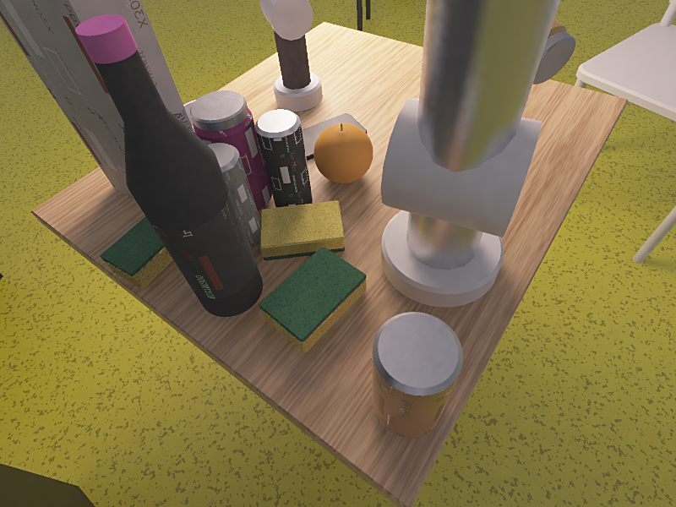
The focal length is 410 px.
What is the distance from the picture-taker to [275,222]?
0.514 m

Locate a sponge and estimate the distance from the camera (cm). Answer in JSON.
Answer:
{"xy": [301, 230], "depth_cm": 50.3}

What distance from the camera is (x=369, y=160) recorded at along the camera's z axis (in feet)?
1.820

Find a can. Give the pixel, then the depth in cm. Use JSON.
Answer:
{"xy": [284, 157], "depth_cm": 47.6}

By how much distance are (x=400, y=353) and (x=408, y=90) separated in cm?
57.5

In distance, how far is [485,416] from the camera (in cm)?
99.9

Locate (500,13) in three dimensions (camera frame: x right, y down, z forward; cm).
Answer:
(9.2, -13.7, 23.1)

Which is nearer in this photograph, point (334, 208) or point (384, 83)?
point (334, 208)

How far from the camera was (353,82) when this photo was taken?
76.1 cm

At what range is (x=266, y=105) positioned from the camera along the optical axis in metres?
0.732

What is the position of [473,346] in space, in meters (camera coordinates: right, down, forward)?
(0.142, 0.097, 0.424)

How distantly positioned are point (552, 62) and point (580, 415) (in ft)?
2.820

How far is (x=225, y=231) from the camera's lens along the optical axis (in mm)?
375

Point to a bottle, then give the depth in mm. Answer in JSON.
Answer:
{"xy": [175, 177], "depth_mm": 313}

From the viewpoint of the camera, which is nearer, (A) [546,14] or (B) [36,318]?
(A) [546,14]

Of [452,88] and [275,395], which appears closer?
[452,88]

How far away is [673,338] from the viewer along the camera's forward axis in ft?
3.574

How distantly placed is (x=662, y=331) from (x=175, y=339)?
53.57 inches

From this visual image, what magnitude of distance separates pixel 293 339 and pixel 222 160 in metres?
0.202

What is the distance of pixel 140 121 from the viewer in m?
0.289
